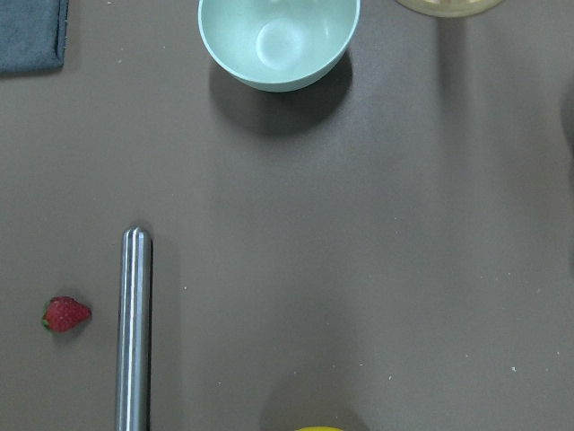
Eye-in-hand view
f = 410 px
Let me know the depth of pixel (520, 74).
Depth: 36.5 cm.
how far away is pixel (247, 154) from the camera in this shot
The camera is 38.1 cm from pixel (247, 154).
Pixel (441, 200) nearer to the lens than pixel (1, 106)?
yes
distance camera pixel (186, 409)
The camera is 35.0 cm from pixel (186, 409).
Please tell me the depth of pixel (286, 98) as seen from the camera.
Maybe 38.6 cm.
